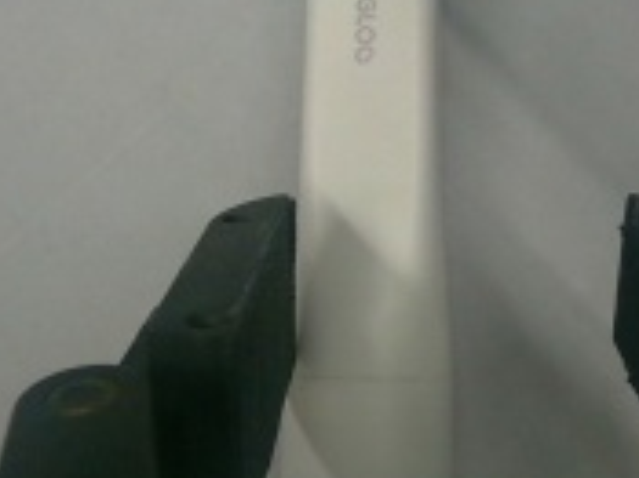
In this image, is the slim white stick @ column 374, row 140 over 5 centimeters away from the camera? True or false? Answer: True.
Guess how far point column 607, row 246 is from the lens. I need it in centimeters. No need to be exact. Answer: Close to 13 centimeters.
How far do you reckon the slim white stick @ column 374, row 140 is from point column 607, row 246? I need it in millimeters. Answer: Somewhere around 42 millimeters.
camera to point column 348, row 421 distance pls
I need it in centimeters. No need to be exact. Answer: About 11 centimeters from the camera.
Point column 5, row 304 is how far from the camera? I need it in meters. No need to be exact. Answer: About 0.14 meters.
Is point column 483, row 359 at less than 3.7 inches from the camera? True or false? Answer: False.
